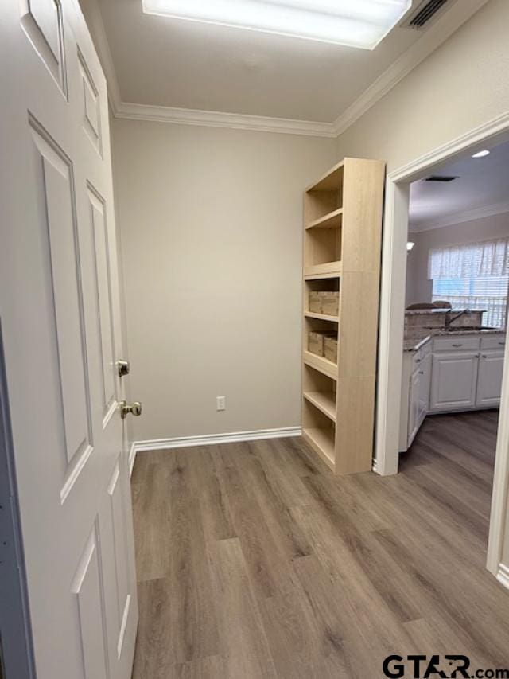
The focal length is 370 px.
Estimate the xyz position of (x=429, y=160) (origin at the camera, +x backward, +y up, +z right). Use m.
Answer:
(-2.04, 1.00, 0.98)

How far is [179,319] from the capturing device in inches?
118

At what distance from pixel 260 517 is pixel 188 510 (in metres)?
0.45

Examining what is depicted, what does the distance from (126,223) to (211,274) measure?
2.49ft

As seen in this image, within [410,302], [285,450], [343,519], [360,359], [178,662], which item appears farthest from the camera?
[410,302]

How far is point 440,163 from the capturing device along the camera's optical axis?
6.59 ft

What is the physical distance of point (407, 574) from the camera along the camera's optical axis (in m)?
1.75

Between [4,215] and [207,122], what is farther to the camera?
[207,122]

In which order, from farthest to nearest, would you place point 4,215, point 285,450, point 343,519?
point 285,450 > point 343,519 > point 4,215

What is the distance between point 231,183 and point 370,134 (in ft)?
3.60

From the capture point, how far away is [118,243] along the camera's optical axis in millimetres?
2797

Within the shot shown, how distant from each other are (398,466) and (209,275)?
211 centimetres

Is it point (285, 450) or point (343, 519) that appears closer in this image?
point (343, 519)

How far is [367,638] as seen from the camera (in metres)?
1.43

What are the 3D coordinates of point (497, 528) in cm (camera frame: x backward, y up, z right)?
(-171, -89, 114)

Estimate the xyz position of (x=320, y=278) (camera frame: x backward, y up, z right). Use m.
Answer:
(-2.90, 0.49, 0.52)

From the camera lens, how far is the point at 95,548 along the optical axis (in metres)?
0.90

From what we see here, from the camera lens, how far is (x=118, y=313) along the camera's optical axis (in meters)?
1.37

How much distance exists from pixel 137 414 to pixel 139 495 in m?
1.41

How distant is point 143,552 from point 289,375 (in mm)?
1827

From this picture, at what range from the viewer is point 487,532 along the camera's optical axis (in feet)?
6.68

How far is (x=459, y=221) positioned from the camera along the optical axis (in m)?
6.42
